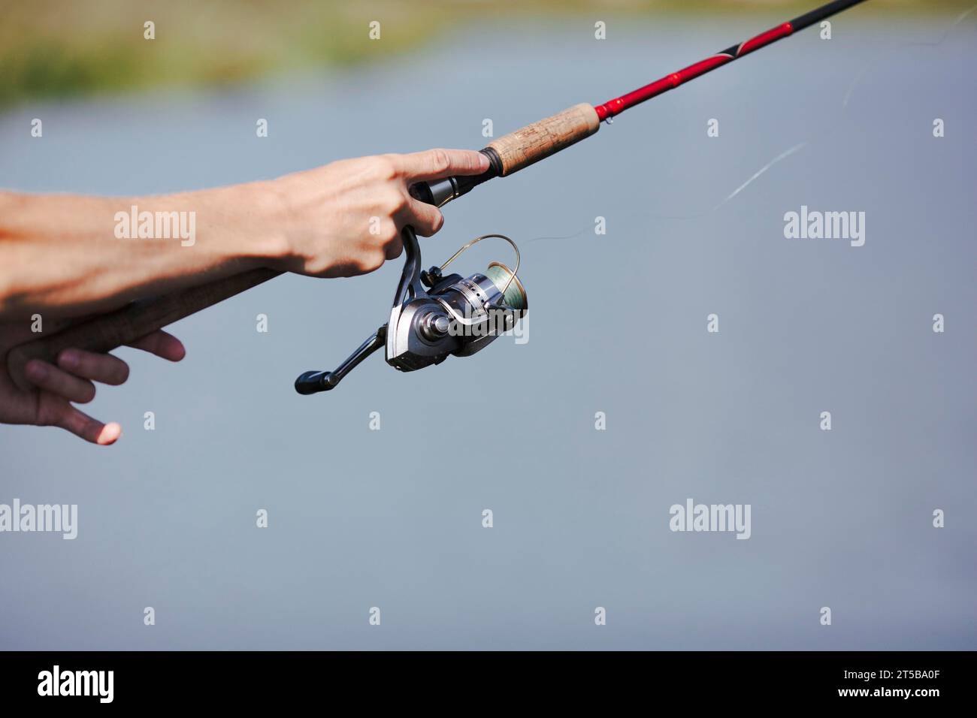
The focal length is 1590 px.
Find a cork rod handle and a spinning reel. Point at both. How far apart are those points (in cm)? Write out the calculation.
Cork rod handle: at (544, 138), depth ≈ 112.8 cm
Spinning reel: at (436, 315), depth ≈ 104.4 cm
Gap in the image plane ≈ 14.8 cm
Depth gap = 112.8 - 104.4 = 8.4 cm
Total distance = sqrt(gap in the image plane^2 + depth gap^2) = sqrt(14.8^2 + 8.4^2) = 17.0 cm
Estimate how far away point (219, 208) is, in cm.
88.3
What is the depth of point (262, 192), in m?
0.900
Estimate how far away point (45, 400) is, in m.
0.961
